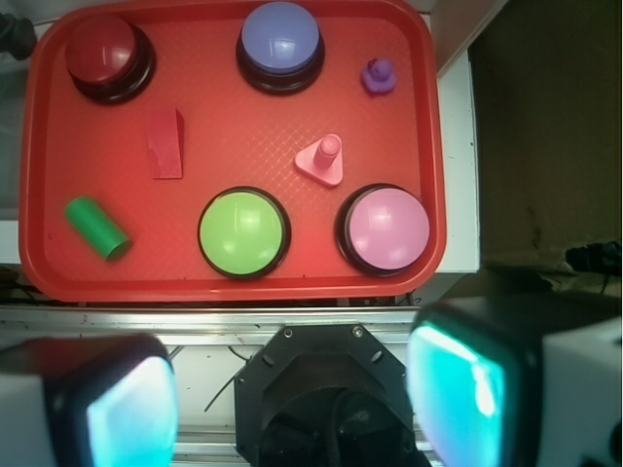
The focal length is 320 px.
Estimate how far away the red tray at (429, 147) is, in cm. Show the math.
True size ≈ 39.4 cm
Edges: (22, 151), (441, 151)
Size in the image = 441 - 22 = 419 px
Distance from the camera = focal length · true size / size in the image = 320 · 39.4 / 419 = 30.1 cm
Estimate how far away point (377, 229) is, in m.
0.272
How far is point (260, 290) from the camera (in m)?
0.283
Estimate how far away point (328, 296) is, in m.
0.283
